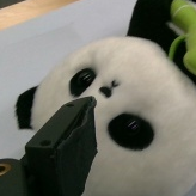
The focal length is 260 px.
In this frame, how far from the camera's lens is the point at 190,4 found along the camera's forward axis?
0.681 ft

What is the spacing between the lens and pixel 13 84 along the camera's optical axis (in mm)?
300

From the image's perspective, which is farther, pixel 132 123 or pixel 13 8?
pixel 13 8

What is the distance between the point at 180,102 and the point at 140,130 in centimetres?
3.1

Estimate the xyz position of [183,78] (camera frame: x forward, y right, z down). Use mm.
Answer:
(161, 55, -13)

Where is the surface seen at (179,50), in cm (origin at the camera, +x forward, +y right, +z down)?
(17.5, 5.7, -3.3)

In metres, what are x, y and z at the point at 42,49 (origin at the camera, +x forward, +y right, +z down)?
(0.329, -0.063, -0.057)

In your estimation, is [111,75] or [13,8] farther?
[13,8]

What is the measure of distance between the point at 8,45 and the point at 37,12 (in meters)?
0.089

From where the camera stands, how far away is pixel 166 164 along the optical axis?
0.519 ft

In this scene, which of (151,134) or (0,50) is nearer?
(151,134)

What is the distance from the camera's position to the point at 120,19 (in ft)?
1.171

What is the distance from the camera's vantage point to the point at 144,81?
15.7 centimetres

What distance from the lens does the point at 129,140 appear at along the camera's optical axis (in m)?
0.160

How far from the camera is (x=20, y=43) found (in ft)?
1.102

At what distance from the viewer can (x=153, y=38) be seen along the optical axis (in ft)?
0.668

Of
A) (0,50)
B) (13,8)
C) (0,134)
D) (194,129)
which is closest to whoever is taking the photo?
(194,129)

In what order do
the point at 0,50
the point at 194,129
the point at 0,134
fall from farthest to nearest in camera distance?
the point at 0,50 → the point at 0,134 → the point at 194,129

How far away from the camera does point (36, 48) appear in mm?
330

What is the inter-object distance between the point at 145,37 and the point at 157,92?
0.225ft

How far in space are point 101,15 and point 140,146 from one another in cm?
25.1

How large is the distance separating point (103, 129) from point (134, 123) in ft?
0.063
